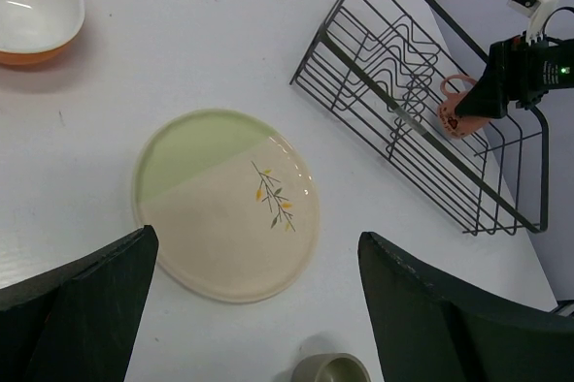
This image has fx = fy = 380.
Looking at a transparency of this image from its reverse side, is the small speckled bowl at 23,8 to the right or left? Right.
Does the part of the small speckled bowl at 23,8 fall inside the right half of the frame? No.
